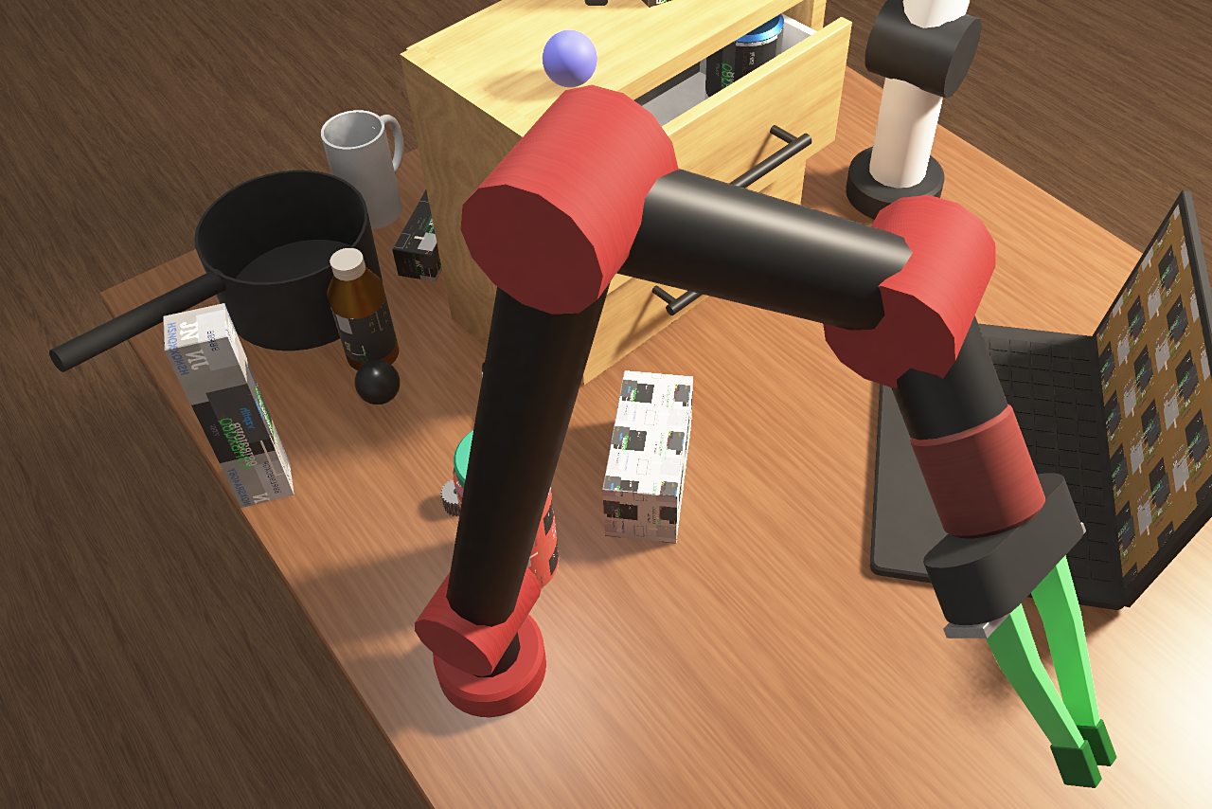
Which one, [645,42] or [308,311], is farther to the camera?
[308,311]

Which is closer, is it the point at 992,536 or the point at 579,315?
the point at 579,315

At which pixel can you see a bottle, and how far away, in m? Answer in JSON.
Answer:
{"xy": [361, 311], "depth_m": 1.061}

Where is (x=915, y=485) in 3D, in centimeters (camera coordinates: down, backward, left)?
(7.1, -100.2, -27.2)

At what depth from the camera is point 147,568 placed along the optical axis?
82.92 inches

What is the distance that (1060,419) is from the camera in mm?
1044

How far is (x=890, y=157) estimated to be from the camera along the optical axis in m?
1.199

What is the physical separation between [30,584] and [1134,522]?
1.905 meters

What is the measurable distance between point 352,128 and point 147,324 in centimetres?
33.1

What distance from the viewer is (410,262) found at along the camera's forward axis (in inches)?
46.89

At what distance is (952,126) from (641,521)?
2.231 metres

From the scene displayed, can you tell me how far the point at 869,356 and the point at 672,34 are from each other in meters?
0.472

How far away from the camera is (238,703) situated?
6.325 feet

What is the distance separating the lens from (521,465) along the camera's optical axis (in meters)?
0.618

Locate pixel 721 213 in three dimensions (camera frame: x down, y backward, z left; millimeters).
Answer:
(-82, -488, -49)

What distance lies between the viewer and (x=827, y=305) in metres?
0.528

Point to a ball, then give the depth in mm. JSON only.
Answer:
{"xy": [569, 58], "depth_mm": 861}

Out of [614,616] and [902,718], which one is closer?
[902,718]

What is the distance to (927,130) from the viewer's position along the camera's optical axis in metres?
1.171
